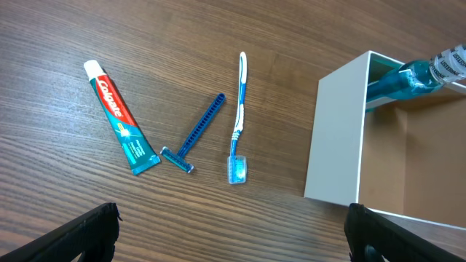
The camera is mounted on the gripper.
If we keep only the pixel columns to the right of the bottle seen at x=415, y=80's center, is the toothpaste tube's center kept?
no

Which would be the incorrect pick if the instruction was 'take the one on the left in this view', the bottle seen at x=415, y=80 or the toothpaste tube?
the bottle

